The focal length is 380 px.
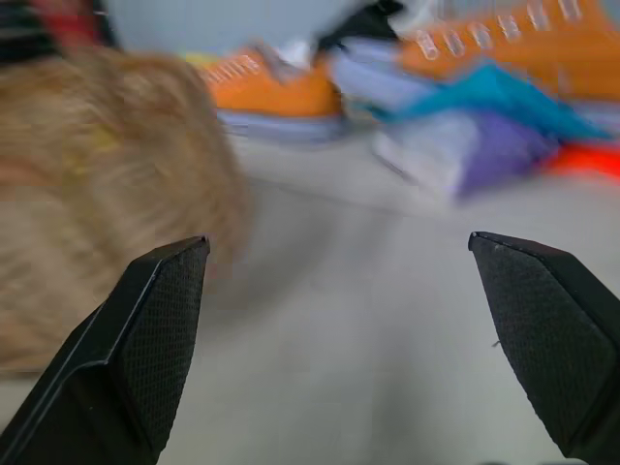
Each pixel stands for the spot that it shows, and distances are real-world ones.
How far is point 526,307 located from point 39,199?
16.6 centimetres

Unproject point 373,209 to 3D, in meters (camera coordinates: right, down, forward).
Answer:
(0.051, -0.016, 0.281)

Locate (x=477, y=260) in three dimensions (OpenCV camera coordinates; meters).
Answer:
(0.046, 0.008, 0.101)

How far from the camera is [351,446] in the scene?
14.0cm

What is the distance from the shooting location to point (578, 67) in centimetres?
28.0

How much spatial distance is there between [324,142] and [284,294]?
0.761 ft

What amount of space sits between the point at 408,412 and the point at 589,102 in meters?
0.278

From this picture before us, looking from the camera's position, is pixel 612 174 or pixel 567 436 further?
pixel 612 174

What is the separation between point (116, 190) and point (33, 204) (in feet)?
0.100

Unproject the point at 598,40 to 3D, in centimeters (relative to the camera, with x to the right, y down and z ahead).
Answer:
(21.0, -13.7, 27.0)

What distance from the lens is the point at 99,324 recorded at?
0.203 feet

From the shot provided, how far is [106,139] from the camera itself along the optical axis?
0.160 metres

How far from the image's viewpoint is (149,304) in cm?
6.6

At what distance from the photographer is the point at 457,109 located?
0.904 ft

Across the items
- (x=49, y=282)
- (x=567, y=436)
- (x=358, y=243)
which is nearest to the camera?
(x=567, y=436)

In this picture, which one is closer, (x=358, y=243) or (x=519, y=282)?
(x=519, y=282)

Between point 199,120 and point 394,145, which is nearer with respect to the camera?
point 199,120

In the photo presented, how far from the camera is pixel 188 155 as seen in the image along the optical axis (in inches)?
7.63

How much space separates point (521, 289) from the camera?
0.080m

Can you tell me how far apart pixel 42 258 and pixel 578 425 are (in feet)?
0.599

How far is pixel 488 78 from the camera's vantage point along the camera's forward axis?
260 mm

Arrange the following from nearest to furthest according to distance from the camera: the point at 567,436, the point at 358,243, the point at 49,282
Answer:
the point at 567,436
the point at 49,282
the point at 358,243

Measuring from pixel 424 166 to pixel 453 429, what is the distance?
18.7cm
